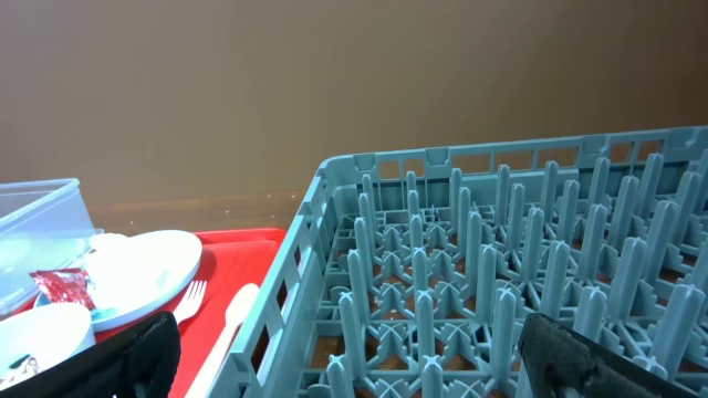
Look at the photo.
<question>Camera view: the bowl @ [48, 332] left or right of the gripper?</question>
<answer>left</answer>
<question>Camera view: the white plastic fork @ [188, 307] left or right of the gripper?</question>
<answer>left</answer>
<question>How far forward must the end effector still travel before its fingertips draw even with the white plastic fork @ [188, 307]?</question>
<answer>0.226 m</answer>
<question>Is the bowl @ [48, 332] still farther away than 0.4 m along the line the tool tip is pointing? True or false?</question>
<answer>false</answer>
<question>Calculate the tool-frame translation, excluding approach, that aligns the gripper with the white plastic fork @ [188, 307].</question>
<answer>0.175 m left / 0.195 m down</answer>
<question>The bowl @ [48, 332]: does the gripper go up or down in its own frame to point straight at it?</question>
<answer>down</answer>
